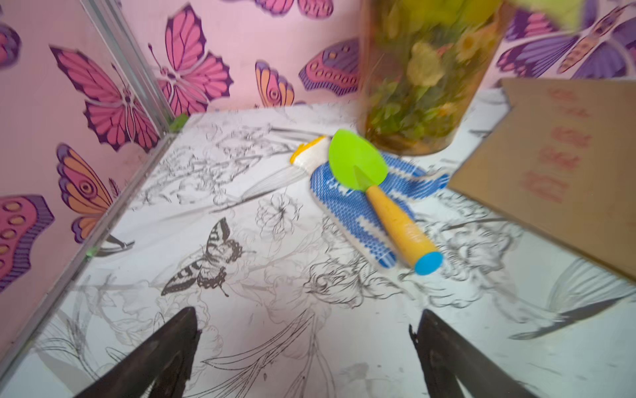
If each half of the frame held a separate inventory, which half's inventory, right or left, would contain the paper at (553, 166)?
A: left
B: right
B
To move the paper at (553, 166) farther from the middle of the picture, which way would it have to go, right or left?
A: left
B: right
B
